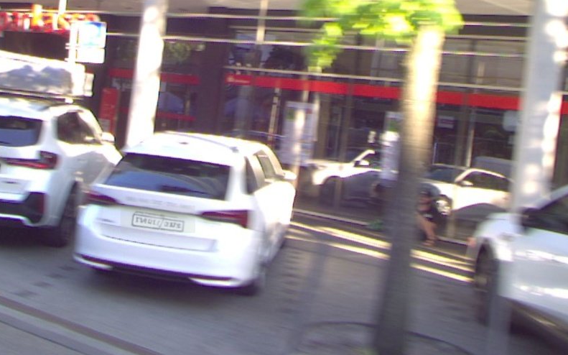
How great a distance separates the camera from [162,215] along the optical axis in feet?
20.3

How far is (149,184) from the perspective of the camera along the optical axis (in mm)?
6302

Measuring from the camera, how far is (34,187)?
7.37 m

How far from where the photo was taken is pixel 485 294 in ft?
24.2

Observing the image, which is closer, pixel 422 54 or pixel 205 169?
pixel 422 54

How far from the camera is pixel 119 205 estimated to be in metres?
6.25

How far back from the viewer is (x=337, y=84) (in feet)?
44.4

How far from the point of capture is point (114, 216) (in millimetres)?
6322

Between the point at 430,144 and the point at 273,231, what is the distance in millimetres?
2544

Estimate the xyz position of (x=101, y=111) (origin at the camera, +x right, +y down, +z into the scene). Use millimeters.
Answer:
(-4609, -1609, 17476)

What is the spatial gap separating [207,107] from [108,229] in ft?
28.4

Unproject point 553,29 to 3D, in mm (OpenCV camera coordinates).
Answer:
(3294, -1766, 8935)

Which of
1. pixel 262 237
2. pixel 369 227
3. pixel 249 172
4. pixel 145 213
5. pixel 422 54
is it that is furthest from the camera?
pixel 369 227

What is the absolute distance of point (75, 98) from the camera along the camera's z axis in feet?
30.7

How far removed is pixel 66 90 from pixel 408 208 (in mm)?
4650

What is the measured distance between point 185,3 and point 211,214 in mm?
9378

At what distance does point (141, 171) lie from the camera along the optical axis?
6.36 m

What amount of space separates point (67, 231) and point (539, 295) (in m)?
4.99

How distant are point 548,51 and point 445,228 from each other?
453 cm

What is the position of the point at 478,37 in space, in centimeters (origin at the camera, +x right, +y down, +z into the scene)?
(333, -234, 1242)

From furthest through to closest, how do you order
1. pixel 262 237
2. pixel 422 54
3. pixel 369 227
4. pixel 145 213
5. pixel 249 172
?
1. pixel 369 227
2. pixel 249 172
3. pixel 262 237
4. pixel 145 213
5. pixel 422 54

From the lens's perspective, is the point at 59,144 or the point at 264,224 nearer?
the point at 264,224

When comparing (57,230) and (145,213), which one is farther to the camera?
(57,230)
